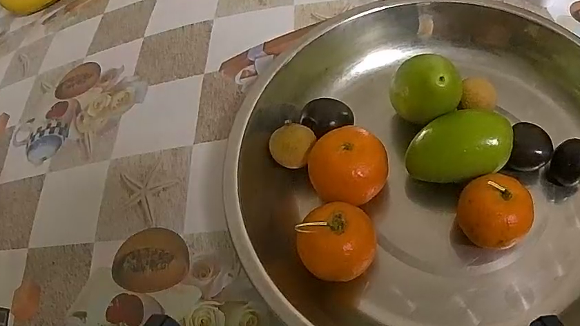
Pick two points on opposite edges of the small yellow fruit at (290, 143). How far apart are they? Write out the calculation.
Real size ≈ 2.4 cm
Opposite edges: (282, 165), (299, 123)
Size in pixels = √((299 − 282)² + (165 − 123)²) = 45 px
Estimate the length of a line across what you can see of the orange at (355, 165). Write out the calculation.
Real size ≈ 3.9 cm
Opposite edges: (307, 165), (387, 165)
Size in pixels = 387 − 307 = 80 px
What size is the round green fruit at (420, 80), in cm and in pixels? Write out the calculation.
Real size ≈ 3.3 cm
Opposite edges: (409, 58), (438, 115)
Size in pixels = √((438 − 409)² + (115 − 58)²) = 64 px
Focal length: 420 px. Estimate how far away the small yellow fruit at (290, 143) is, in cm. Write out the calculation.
Distance from the camera = focal length × real size ÷ size in pixels = 420 × 2.4 ÷ 45 = 22.4 cm
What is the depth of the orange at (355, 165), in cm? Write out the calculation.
Distance from the camera = focal length × real size ÷ size in pixels = 420 × 3.9 ÷ 80 = 20.5 cm
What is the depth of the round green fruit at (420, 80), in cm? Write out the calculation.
Distance from the camera = focal length × real size ÷ size in pixels = 420 × 3.3 ÷ 64 = 21.7 cm
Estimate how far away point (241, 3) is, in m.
0.317
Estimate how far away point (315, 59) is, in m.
0.248
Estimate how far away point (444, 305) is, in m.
0.197
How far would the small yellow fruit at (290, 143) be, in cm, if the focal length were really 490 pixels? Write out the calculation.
Distance from the camera = focal length × real size ÷ size in pixels = 490 × 2.4 ÷ 45 = 26.1 cm
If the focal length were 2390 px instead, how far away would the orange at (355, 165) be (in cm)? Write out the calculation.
Distance from the camera = focal length × real size ÷ size in pixels = 2390 × 3.9 ÷ 80 = 116.5 cm
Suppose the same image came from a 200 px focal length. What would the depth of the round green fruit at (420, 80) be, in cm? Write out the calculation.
Distance from the camera = focal length × real size ÷ size in pixels = 200 × 3.3 ÷ 64 = 10.3 cm
